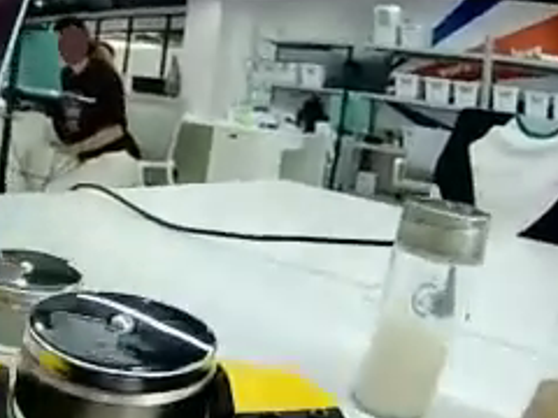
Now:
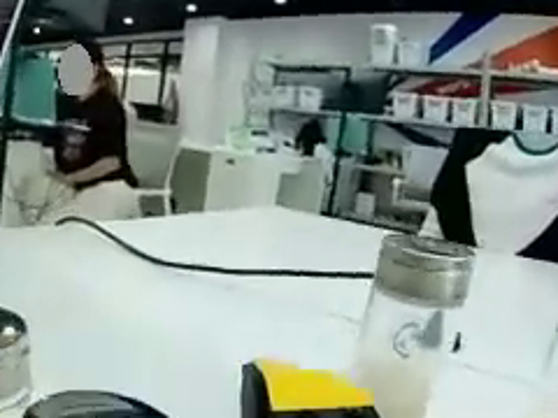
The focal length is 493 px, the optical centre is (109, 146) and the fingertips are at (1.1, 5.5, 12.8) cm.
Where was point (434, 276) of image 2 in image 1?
[454, 234]
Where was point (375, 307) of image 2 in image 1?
[396, 267]
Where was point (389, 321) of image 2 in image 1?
[409, 280]
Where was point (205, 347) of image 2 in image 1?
[224, 306]
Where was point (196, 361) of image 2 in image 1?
[215, 317]
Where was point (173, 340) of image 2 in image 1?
[191, 299]
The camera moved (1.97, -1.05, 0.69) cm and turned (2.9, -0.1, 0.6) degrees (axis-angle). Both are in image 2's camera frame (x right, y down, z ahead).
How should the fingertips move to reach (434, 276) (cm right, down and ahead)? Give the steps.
Same point in image 1: (454, 234)
Lens distortion: too large to triangulate
Depth ≈ 18.8 cm
Right of the camera ≈ 15.2 cm
Down from the camera ≈ 6.1 cm
Offset = (right, down, depth) − fingertips = (15.2, 6.1, 18.8) − (1.1, 5.5, 12.8) = (14.1, 0.6, 6.0) cm
If I closed now, would that point be between the fingertips? no
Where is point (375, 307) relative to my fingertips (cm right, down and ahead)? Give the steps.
Same point in image 1: (396, 267)
Lens distortion: too large to triangulate
Depth ≈ 21.4 cm
Right of the camera ≈ 13.5 cm
Down from the camera ≈ 8.2 cm
Offset = (right, down, depth) − fingertips = (13.5, 8.2, 21.4) − (1.1, 5.5, 12.8) = (12.4, 2.7, 8.6) cm
If I closed now, would that point be between the fingertips? no
